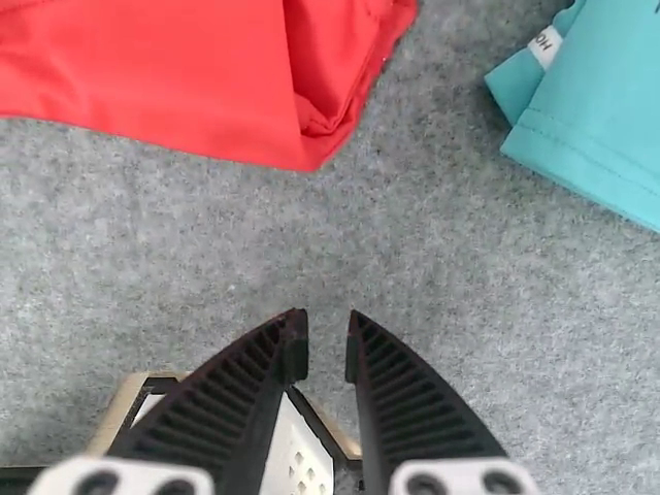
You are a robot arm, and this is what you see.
**Question:** If I'm looking through this camera, how far away is the surface at (298, 199)? (Unit: meters) Roughly is fine.
**Answer:** 0.20

**Question:** What's the z-distance of the surface at (229, 70) from the camera? (Unit: meters) Roughly is fine.
**Answer:** 0.15

**Question:** What distance is the surface at (23, 366) from the camera at? (Unit: meters) Roughly is fine.
**Answer:** 0.22

